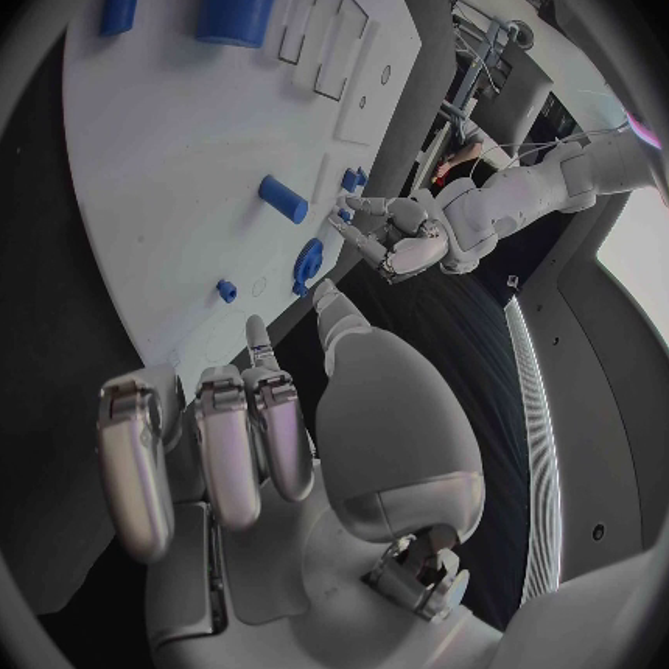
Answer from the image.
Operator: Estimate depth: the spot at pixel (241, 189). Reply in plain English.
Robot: Maybe 12.4 centimeters.
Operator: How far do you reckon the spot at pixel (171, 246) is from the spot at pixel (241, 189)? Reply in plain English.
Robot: Roughly 5.8 centimeters.
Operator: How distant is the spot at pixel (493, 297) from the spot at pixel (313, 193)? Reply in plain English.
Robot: About 314.1 centimeters.
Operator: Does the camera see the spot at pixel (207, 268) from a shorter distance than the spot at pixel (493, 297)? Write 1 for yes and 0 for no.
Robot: 1
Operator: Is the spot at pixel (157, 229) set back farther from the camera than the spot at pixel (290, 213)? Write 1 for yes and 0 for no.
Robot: 0
